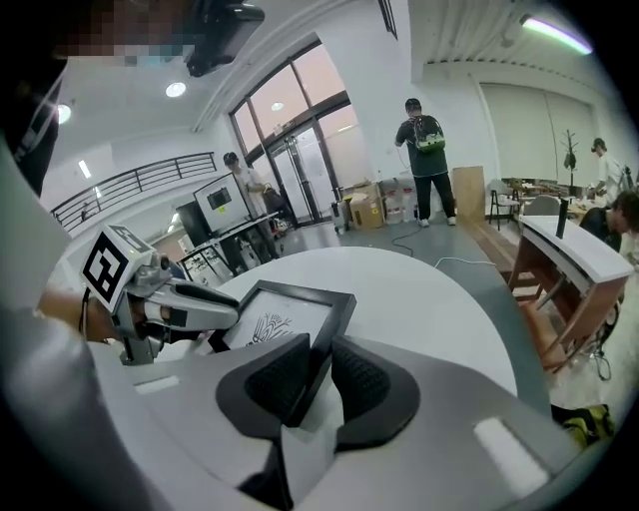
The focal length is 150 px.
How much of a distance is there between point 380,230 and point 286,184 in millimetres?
3066

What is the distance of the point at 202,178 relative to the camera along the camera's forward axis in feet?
12.357

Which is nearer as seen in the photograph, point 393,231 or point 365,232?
point 393,231

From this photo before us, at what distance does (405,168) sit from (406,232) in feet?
4.454

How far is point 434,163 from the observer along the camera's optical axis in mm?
1380

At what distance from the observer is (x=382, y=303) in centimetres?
18.3

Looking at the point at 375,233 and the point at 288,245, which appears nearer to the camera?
the point at 375,233

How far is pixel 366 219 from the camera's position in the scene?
8.203 feet

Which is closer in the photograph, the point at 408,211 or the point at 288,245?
the point at 408,211

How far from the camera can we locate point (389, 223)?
2.508 meters

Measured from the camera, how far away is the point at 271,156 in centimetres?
369.0

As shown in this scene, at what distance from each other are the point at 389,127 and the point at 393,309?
10.937 feet

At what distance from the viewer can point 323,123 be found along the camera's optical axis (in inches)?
107.91

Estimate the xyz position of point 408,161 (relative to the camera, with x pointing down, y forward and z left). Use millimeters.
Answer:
(-1816, 2213, -1601)

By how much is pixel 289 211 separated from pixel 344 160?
80.54 inches

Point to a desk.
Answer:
(574, 260)

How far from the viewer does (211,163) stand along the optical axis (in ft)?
13.172

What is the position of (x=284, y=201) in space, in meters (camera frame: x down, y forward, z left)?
(-1.706, 4.042, 1.026)
